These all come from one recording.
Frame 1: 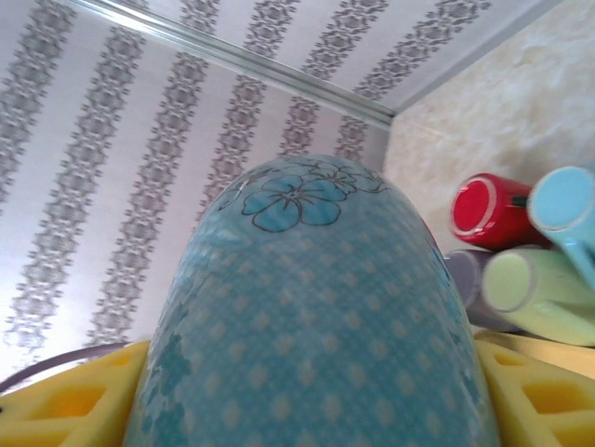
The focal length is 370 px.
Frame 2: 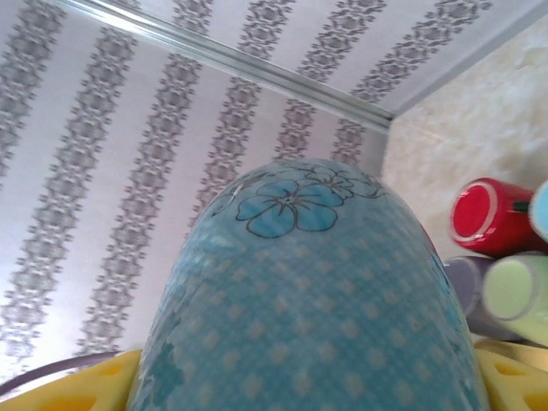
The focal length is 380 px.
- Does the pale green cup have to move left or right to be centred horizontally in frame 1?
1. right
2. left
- 2
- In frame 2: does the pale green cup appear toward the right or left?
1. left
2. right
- 2
